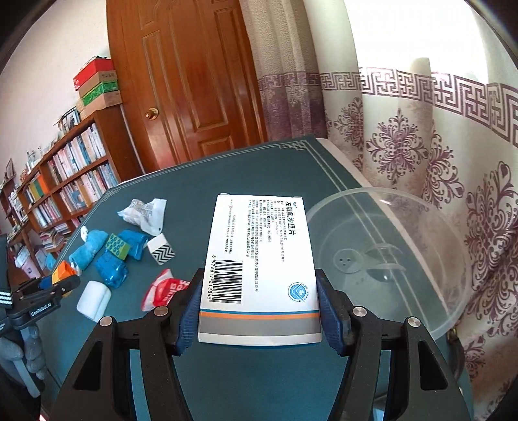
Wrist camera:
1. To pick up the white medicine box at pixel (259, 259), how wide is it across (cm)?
6.2cm
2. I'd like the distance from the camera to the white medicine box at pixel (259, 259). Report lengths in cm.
11.0cm
